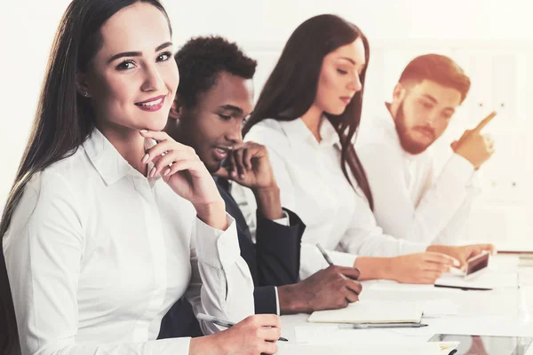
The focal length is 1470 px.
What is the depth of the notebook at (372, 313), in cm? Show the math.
Opposite edges: (312, 313), (422, 311)
Actual span across the line of sight: about 18.2 cm
Span in the image = sqrt((422 - 312)^2 + (313 - 311)^2) = 110 px
Depth = focal length * actual span / span in the image = 1470 * 18.2 / 110 = 243.2 cm
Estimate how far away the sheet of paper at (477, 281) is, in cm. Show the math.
Opposite edges: (436, 281), (517, 280)
Actual span across the line of sight: about 15.4 cm
Span in the image = sqrt((517 - 436)^2 + (281 - 280)^2) = 81 px
Depth = focal length * actual span / span in the image = 1470 * 15.4 / 81 = 279.5 cm
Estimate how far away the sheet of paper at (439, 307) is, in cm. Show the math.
Opposite edges: (422, 309), (457, 307)
Actual span across the line of sight: about 6.1 cm
Span in the image = sqrt((457 - 422)^2 + (309 - 307)^2) = 35 px
Depth = focal length * actual span / span in the image = 1470 * 6.1 / 35 = 256.2 cm
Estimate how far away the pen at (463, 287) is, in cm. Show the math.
Opposite edges: (434, 286), (491, 290)
Actual span across the line of sight: about 10.7 cm
Span in the image = sqrt((491 - 434)^2 + (290 - 286)^2) = 57 px
Depth = focal length * actual span / span in the image = 1470 * 10.7 / 57 = 275.9 cm
